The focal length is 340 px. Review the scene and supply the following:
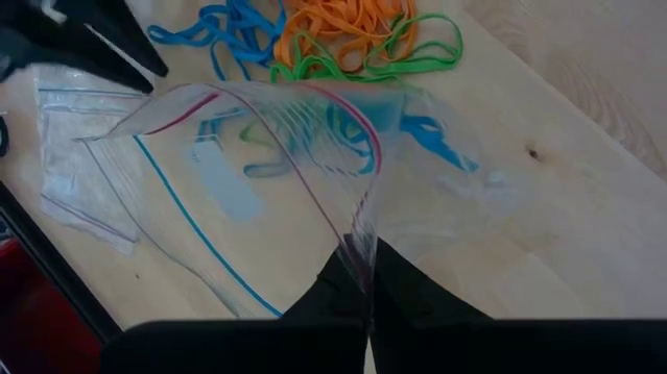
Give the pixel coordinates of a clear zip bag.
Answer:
(272, 156)

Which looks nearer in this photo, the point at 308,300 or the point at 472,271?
the point at 308,300

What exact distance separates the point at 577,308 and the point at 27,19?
0.421 m

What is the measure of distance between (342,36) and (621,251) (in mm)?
242

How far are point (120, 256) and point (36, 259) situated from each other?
13.7 cm

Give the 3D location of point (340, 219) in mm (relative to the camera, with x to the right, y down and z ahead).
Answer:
(6, 28, 288)

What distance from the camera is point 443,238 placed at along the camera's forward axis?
0.851ft

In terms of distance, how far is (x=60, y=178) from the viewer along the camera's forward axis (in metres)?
0.424

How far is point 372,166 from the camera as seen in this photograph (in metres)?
0.269

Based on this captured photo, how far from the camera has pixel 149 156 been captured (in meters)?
0.360

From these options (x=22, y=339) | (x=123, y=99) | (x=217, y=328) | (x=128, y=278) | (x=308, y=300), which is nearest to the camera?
(x=217, y=328)

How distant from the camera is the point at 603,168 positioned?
0.213 metres

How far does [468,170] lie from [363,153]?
0.259 ft

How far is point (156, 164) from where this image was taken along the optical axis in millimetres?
359

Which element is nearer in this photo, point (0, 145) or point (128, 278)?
point (128, 278)

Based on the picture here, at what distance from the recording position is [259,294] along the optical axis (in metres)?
0.337

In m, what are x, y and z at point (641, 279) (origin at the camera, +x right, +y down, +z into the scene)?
(0.201, 0.061, 0.216)

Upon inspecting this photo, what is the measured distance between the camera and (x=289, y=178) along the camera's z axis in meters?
0.300
